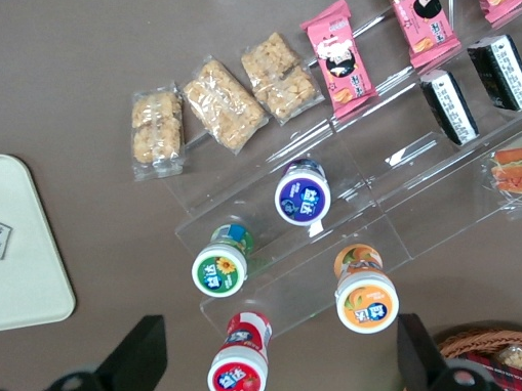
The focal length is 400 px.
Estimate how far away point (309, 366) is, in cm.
63.7
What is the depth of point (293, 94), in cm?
47.7
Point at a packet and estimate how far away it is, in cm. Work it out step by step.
Pixel: (329, 31)
Edges: (322, 11), (359, 105)
Apparent span = √((359 - 322)² + (105 - 11)²) = 101 px
Actual span ≈ 11.7 cm
Distance from the camera = focal length · actual span / apparent span = 400 · 11.7 / 101 = 46.3 cm
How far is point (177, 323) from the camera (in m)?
0.622
